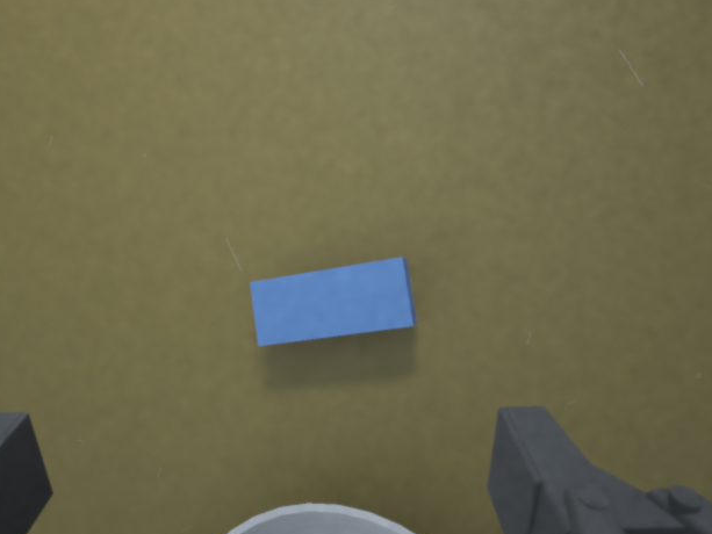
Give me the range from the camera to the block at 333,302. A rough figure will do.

21 cm

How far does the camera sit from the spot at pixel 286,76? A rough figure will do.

23 cm

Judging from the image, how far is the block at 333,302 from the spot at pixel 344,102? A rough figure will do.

9 cm

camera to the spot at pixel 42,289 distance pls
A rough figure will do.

26 cm

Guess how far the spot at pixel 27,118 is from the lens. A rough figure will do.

27 cm

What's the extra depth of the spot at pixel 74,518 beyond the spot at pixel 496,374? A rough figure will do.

4 cm

